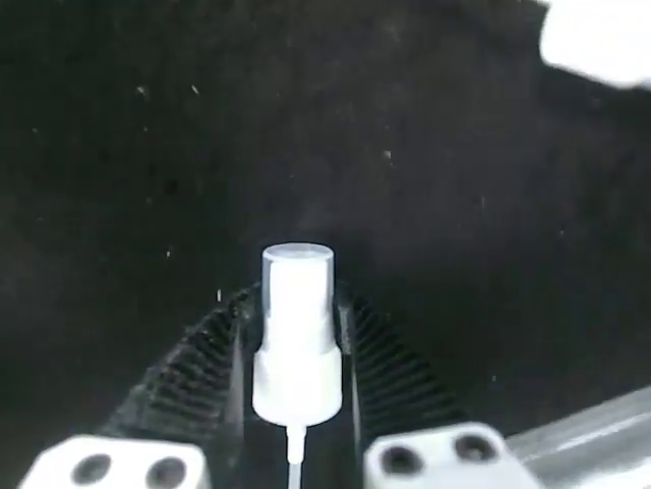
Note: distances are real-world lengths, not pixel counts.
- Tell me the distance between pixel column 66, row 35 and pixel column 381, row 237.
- Somewhere around 9.4 cm.
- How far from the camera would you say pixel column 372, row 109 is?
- I'd estimate 11.4 cm.
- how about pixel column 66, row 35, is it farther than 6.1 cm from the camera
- yes
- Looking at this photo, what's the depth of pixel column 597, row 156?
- It's 11.5 cm away.
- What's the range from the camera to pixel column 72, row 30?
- I'd say 11.3 cm.
